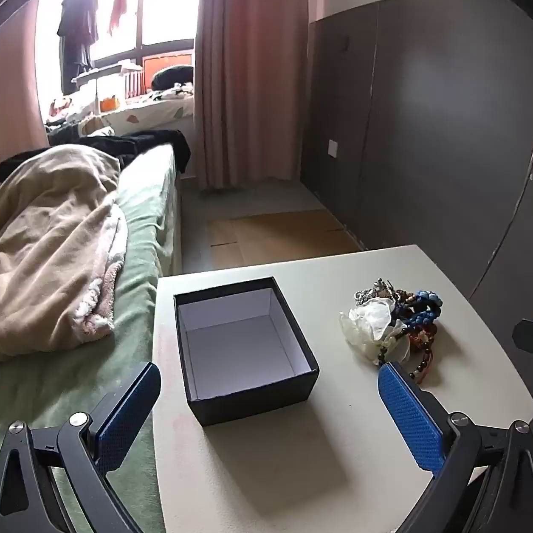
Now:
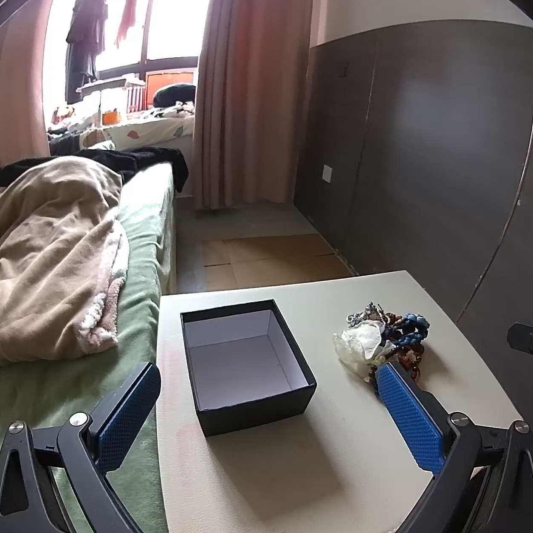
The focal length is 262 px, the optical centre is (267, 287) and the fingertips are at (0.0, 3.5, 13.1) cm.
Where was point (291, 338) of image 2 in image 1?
[292, 319]
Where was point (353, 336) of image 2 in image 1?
[361, 315]
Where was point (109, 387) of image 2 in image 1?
[106, 377]
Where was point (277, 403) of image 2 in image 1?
[277, 390]
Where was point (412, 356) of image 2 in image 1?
[424, 336]
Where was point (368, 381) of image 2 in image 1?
[377, 364]
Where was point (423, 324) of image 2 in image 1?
[435, 302]
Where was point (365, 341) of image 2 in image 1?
[374, 321]
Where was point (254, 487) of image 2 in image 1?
[253, 481]
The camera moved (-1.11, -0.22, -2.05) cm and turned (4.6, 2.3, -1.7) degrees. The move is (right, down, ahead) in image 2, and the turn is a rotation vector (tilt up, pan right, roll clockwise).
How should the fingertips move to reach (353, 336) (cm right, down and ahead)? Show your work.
Same point in image 1: (361, 315)
Lens distortion: small
Without the rotation = (361, 315) rotated by (-4.6, -2.3, 1.7) degrees = (349, 339)
Disparity in x = 349 - 353 = -4 px, too small to triangulate
Depth ≈ 30.4 cm
Right of the camera ≈ 10.5 cm
Down from the camera ≈ 6.0 cm
Offset = (right, down, depth) - fingertips = (10.5, 6.0, 30.4) - (0.0, 3.5, 13.1) = (10.5, 2.5, 17.3) cm
Is that point where the fingertips would close? no
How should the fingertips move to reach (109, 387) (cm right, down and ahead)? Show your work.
Same point in image 1: (106, 377)
Lens distortion: too large to triangulate
Depth ≈ 23.6 cm
Right of the camera ≈ -17.5 cm
Down from the camera ≈ 11.1 cm
Offset = (right, down, depth) - fingertips = (-17.5, 11.1, 23.6) - (0.0, 3.5, 13.1) = (-17.5, 7.6, 10.5) cm
Is that point where the fingertips would close? no
